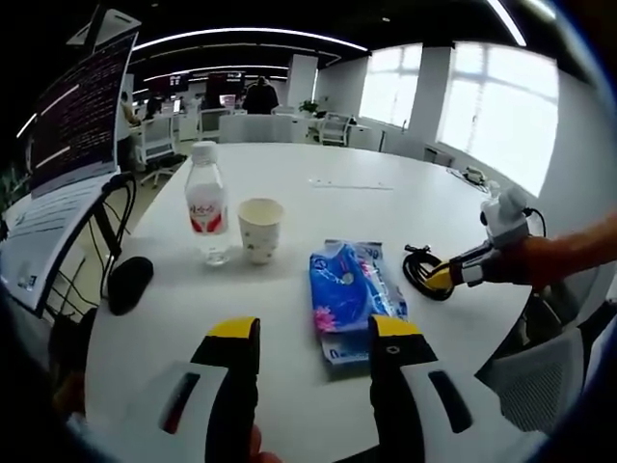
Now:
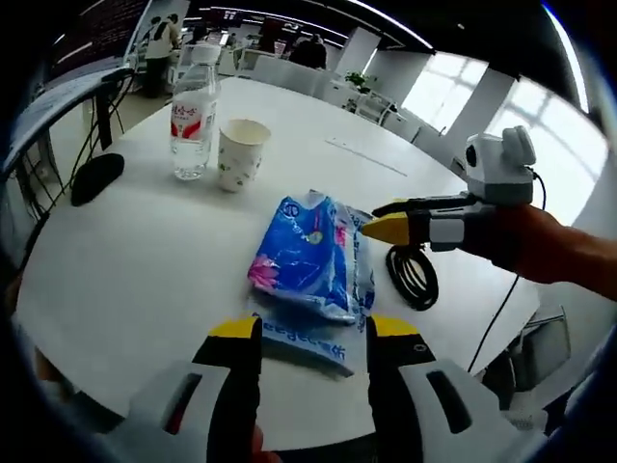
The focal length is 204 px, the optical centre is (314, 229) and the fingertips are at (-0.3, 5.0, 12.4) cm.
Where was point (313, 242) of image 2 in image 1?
[348, 282]
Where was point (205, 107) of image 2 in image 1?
[221, 201]
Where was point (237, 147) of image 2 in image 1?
[262, 229]
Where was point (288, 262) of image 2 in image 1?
[338, 305]
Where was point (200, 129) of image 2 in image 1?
[222, 221]
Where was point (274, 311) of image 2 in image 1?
[342, 343]
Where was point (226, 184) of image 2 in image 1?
[256, 259]
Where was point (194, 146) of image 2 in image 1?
[220, 236]
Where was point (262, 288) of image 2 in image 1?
[329, 331]
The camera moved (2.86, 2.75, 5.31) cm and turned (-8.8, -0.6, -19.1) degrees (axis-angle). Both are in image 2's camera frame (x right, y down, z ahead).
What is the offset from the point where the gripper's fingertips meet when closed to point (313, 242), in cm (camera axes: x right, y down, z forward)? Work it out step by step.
In image 1: (348, 282)
Lens distortion: small
With the camera's turn undone = (348, 282) rotated by (8.8, 0.6, 19.1) degrees = (336, 258)
Disparity in x = 336 - 313 = 23 px
Pixels from centre = 336 - 314 = 22 px
Depth = (focal length * move right - pixels from centre * move ahead) / disparity = (204 * 2.86 - 22 * 5.31) / 23 = (583.44 - 116.82) / 23 = 466.62 / 23 = 20.3 cm
Right of the camera = (x - centre x) * depth / focal length = (313 - 314) * 20.3 / 204 = -0.1 cm
Down from the camera = (y - centre y) * depth / focal length = (242 - 229) * 20.3 / 204 = 1.3 cm
Offset = (right, down, depth) - fingertips = (-0.1, 1.3, 20.3) - (-0.3, 5.0, 12.4) = (0.2, -3.7, 7.9) cm
Between the fingers? no
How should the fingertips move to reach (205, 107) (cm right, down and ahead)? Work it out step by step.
In image 1: (221, 201)
Lens distortion: too large to triangulate
Depth ≈ 16.9 cm
Right of the camera ≈ -11.8 cm
Down from the camera ≈ -13.2 cm
Offset = (right, down, depth) - fingertips = (-11.8, -13.2, 16.9) - (-0.3, 5.0, 12.4) = (-11.5, -18.2, 4.5) cm
Between the fingers? no
